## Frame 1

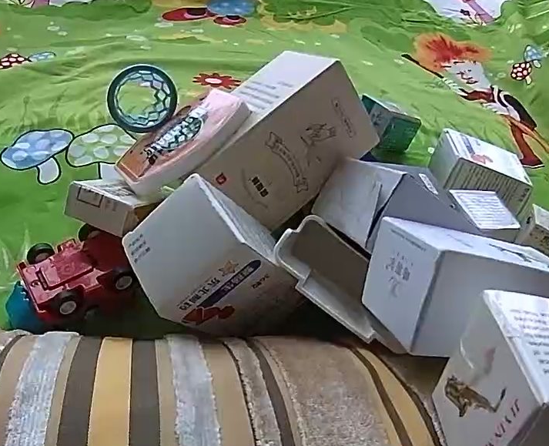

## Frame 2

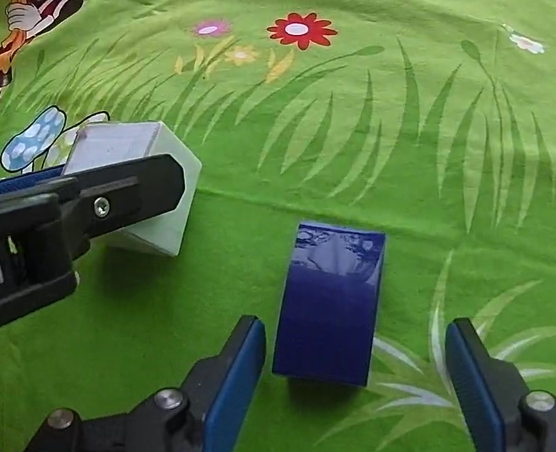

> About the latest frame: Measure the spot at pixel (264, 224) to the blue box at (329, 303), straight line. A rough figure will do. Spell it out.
Five centimetres.
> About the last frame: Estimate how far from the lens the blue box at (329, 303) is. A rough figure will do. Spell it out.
Eleven centimetres.
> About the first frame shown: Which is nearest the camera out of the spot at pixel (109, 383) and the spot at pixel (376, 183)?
The spot at pixel (109, 383).
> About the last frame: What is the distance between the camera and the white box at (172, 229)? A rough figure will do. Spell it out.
Fourteen centimetres.
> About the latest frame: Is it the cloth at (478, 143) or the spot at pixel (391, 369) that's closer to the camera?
The spot at pixel (391, 369).
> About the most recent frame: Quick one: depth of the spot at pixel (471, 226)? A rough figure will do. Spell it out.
Thirteen centimetres.
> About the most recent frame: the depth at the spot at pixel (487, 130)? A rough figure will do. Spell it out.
Fifteen centimetres.
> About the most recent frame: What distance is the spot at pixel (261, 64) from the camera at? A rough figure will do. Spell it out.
Nineteen centimetres.
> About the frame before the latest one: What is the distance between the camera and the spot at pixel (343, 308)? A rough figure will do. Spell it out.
Eighteen centimetres.
